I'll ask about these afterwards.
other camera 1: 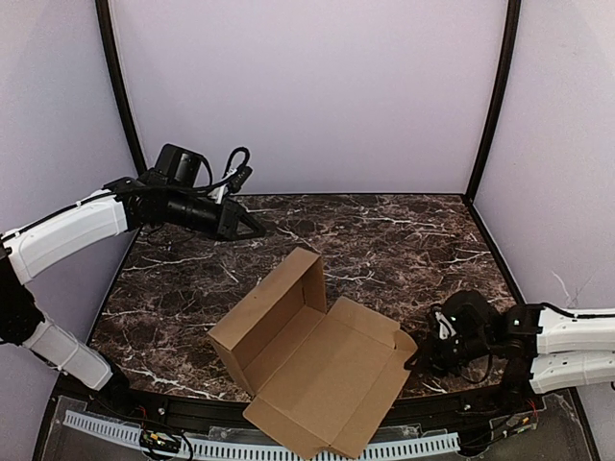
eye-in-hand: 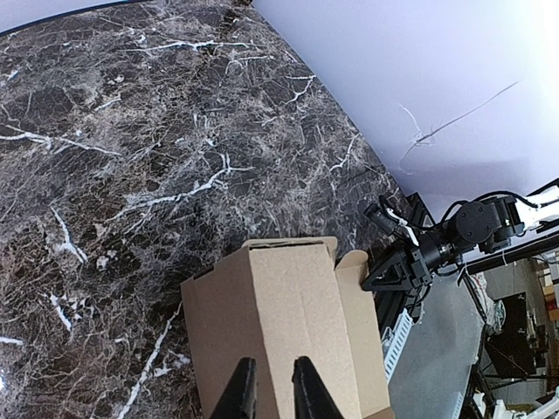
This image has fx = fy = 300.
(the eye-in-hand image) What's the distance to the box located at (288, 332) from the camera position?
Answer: 170 millimetres
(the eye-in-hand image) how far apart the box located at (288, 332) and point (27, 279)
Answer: 257 millimetres
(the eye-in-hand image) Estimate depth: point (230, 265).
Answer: 199 millimetres
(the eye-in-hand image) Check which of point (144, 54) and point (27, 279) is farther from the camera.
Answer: Point (144, 54)
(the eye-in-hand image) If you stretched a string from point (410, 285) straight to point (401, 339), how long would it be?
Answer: 166 millimetres
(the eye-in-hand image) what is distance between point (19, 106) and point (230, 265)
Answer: 331 millimetres
